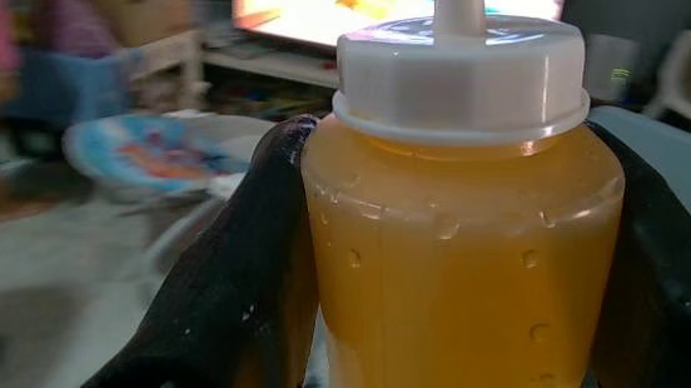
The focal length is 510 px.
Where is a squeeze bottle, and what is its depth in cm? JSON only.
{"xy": [480, 240], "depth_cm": 5.8}
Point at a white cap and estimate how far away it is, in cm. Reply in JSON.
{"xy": [457, 78], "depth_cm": 5.8}
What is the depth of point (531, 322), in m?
0.064
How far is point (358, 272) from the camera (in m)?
0.065
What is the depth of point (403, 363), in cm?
6.9
